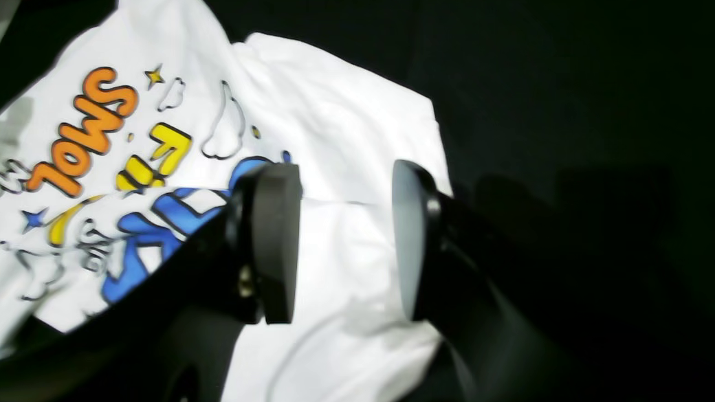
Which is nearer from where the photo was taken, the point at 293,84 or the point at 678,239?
the point at 678,239

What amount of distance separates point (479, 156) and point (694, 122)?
0.10 metres

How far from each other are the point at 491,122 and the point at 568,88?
4.4cm

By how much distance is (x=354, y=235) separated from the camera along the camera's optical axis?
0.753 ft

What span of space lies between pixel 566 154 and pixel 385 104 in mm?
110

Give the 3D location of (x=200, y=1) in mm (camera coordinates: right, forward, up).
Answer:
(-148, 345, 188)

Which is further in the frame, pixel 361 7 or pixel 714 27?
pixel 361 7

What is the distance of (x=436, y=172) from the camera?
0.23m

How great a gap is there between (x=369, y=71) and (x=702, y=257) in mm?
210

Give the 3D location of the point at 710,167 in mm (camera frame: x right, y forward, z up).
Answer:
(167, 184, 16)

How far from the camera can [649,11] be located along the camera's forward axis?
0.700 ft

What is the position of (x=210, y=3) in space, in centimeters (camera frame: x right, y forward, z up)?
(-14.2, 35.4, 19.1)

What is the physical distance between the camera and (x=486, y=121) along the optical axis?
22.7cm

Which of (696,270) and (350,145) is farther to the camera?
(350,145)

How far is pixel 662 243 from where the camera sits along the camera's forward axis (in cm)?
18.2

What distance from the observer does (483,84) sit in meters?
0.23

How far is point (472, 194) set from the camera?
218mm

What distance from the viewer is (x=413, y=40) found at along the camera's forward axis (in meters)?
0.26

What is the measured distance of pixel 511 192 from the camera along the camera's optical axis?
21.1 centimetres

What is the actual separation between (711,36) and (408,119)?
0.527ft

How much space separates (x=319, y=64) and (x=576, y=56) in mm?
164
